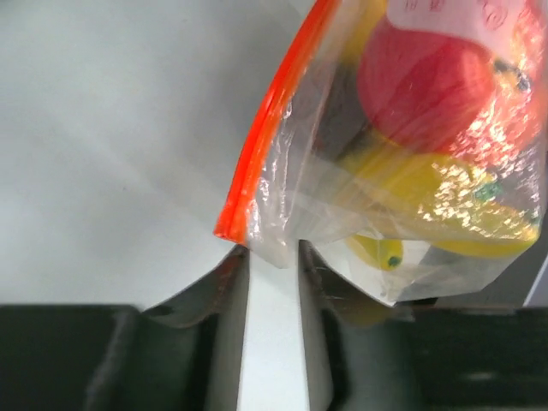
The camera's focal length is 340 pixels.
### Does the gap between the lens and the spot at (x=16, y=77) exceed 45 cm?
no

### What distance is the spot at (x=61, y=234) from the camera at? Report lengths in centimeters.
Depth: 20.8 cm.

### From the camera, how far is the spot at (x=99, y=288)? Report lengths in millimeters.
Roughly 217 mm.

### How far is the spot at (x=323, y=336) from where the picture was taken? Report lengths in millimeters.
Its depth is about 68 mm.

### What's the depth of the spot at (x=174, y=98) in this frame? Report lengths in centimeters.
I'd estimate 23.7 cm.

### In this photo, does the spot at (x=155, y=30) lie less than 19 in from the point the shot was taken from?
yes

